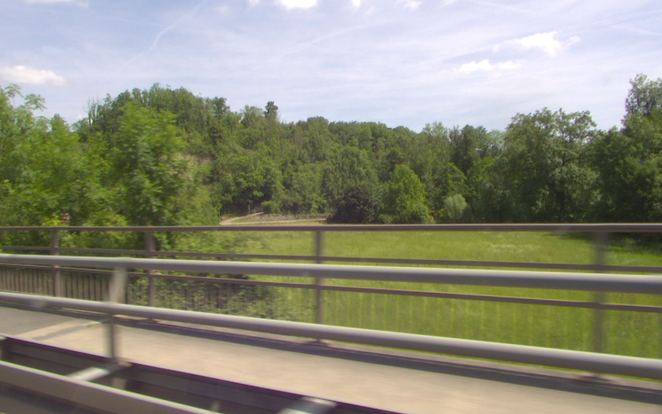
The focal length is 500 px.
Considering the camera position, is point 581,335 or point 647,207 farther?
point 647,207

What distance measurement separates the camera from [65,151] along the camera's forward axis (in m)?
12.1

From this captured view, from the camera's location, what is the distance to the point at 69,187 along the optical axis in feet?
43.1

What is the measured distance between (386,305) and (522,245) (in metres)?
37.9

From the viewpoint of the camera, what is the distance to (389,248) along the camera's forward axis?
178ft

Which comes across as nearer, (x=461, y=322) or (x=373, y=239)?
(x=461, y=322)

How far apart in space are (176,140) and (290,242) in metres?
49.8

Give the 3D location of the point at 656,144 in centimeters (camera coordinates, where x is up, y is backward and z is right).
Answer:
(764, -6836, 4148)

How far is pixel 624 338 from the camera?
67.5 ft

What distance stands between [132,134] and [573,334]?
1839 centimetres

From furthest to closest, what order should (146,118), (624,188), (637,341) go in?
(624,188)
(637,341)
(146,118)

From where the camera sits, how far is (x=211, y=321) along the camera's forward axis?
9.57 metres

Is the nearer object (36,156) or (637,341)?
(36,156)

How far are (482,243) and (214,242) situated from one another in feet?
185

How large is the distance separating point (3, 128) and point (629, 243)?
70.7 m

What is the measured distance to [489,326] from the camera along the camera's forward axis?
22367 mm

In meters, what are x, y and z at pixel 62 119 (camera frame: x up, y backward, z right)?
(2.57, -14.78, -8.24)

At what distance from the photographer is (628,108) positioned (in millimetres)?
78455

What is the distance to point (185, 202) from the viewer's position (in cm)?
1236

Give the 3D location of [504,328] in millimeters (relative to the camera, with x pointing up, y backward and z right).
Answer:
(-5108, -22170, 7447)

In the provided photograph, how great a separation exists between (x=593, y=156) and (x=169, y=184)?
82174 mm

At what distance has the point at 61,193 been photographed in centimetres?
1214

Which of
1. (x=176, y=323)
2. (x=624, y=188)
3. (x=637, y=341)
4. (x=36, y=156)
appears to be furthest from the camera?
(x=624, y=188)
